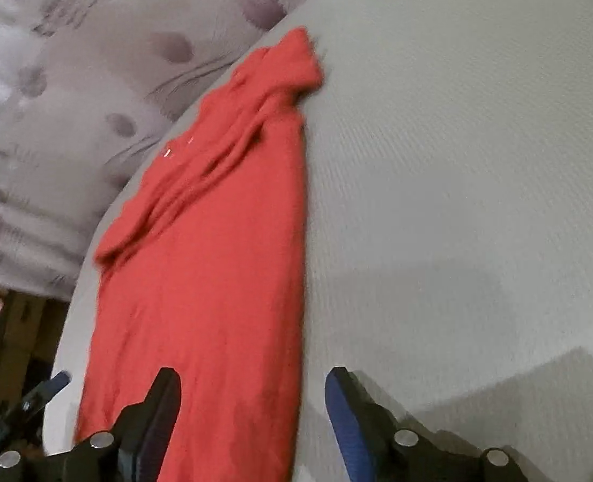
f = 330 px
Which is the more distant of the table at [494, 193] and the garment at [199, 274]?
garment
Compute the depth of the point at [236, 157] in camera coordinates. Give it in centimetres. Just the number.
25.7
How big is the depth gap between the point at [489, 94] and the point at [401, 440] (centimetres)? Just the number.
5.4
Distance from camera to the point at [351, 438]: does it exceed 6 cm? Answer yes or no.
Yes
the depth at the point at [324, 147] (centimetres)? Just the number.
19.2
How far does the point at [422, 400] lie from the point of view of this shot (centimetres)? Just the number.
9.0
